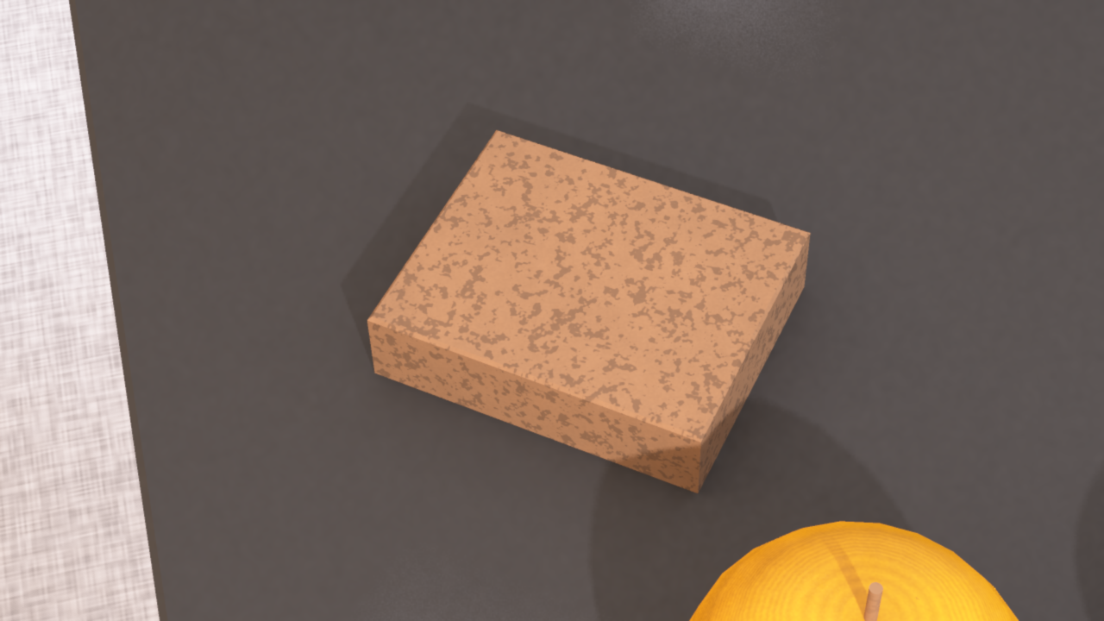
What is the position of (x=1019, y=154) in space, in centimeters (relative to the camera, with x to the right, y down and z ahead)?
(12.3, -4.1, 53.7)

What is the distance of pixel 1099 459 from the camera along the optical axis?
47.5cm

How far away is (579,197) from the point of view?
1.644 ft

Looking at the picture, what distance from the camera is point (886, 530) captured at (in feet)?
1.30

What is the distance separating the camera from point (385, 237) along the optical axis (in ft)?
1.72

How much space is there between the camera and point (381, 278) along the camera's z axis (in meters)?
0.52

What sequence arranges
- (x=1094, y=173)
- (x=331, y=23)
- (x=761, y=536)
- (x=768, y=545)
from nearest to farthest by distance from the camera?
(x=768, y=545) → (x=761, y=536) → (x=1094, y=173) → (x=331, y=23)

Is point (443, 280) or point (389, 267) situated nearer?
point (443, 280)

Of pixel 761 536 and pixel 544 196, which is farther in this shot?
pixel 544 196

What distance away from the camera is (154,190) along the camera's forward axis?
1.757 feet

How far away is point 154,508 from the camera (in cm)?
47.2

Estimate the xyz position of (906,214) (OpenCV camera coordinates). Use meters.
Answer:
(0.091, -0.025, 0.524)

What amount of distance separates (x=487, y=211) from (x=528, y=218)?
0.01 meters

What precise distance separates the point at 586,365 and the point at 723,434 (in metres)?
0.04

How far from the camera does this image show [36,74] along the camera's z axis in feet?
5.75

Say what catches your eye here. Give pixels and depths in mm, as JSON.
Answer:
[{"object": "box", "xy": [592, 308], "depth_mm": 479}]

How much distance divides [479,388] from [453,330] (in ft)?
0.05
